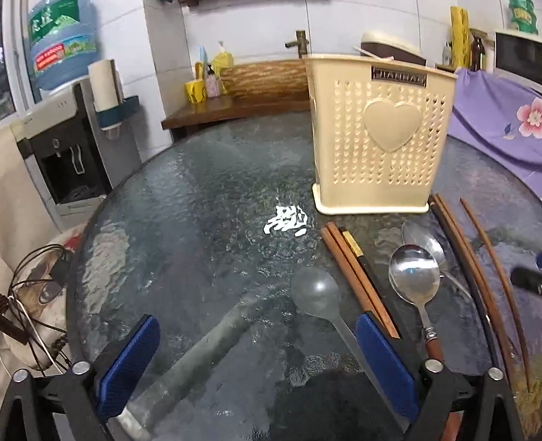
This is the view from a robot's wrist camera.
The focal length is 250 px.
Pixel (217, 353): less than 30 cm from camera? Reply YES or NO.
YES.

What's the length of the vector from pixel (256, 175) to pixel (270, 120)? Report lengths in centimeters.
About 30.5 cm.

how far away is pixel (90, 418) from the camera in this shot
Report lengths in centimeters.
Roughly 3.7 cm from the viewpoint.

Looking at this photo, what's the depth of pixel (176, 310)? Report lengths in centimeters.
Roughly 17.8 cm from the viewpoint.

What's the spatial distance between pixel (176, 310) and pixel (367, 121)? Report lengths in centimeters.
Just about 22.2 cm.

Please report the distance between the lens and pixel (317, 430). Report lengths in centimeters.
Roughly 10.3 cm.

